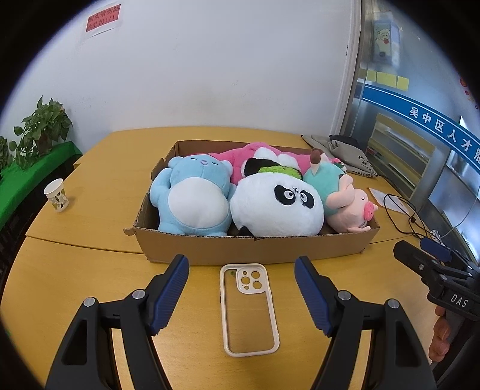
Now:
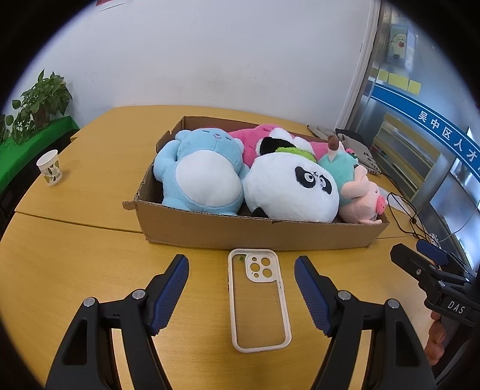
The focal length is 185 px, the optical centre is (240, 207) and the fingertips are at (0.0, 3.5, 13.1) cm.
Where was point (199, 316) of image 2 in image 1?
[194, 325]
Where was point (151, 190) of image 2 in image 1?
[149, 215]
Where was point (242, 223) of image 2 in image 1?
[228, 242]
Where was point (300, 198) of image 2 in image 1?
[280, 216]
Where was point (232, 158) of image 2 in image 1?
[218, 182]
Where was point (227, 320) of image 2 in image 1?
[220, 329]
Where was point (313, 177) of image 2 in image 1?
[293, 194]
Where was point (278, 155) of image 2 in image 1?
[259, 176]
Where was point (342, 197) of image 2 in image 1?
[327, 208]
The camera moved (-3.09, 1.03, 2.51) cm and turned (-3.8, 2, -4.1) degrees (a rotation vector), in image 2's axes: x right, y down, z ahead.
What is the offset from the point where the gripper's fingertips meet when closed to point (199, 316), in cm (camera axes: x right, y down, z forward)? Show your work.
Same point in image 1: (194, 325)
Lens distortion: too large to triangulate
Estimated depth ≈ 19.6 cm
Right of the camera ≈ -5.1 cm
Down from the camera ≈ 13.4 cm
From the fingertips = (right, down, depth) − fingertips = (-5.1, 13.4, 19.6) − (0.0, 3.5, 13.1) = (-5.1, 9.9, 6.5) cm
If I closed now, would that point be between the fingertips? no
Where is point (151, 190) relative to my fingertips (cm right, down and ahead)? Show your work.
Same point in image 1: (149, 215)
Lens distortion: too large to triangulate
Estimated depth ≈ 25.6 cm
Right of the camera ≈ -13.5 cm
Down from the camera ≈ -2.6 cm
From the fingertips = (right, down, depth) − fingertips = (-13.5, -2.6, 25.6) − (0.0, 3.5, 13.1) = (-13.5, -6.1, 12.5) cm
If I closed now, would that point be between the fingertips? no
